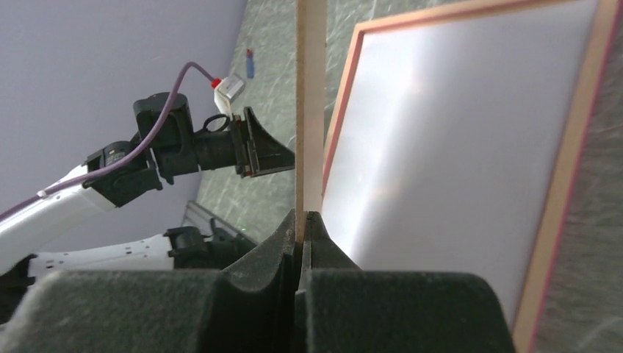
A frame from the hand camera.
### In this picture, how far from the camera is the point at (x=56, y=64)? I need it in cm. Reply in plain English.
The point at (x=56, y=64) sits 65.6 centimetres from the camera.

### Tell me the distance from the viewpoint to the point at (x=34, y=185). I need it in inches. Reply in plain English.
The camera is separated from the point at (x=34, y=185) by 26.3 inches.

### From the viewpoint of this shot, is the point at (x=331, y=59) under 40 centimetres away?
nope

